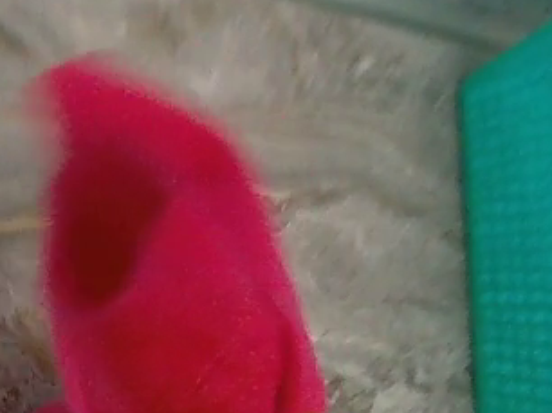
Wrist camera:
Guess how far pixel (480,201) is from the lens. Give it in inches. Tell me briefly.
Relative to the camera, pixel (480,201) sits at a depth of 17.8 in.
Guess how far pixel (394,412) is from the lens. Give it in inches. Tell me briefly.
Relative to the camera, pixel (394,412) sits at a depth of 16.1 in.
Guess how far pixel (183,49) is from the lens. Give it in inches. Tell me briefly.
Relative to the camera, pixel (183,49) sits at a depth of 13.4 in.
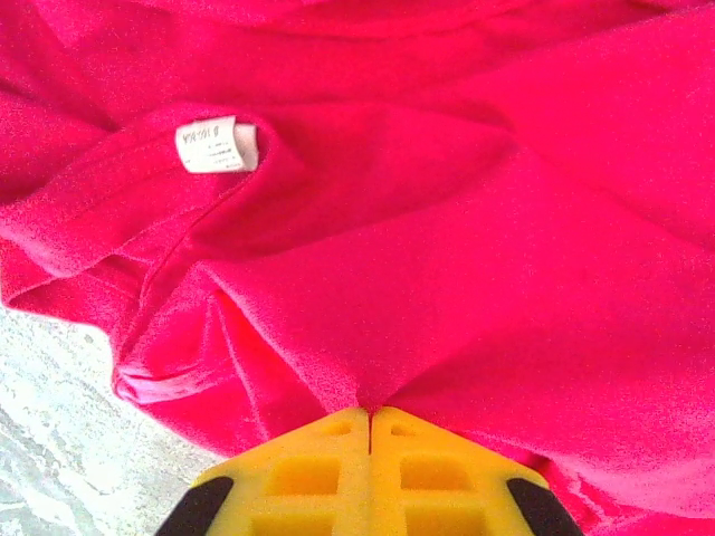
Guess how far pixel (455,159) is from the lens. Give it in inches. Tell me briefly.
Relative to the camera, pixel (455,159) sits at a depth of 6.4 in.
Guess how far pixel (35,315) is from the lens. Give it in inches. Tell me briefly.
Relative to the camera, pixel (35,315) sits at a depth of 7.1 in.
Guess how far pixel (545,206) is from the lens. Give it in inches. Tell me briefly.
Relative to the camera, pixel (545,206) sits at a depth of 6.3 in.
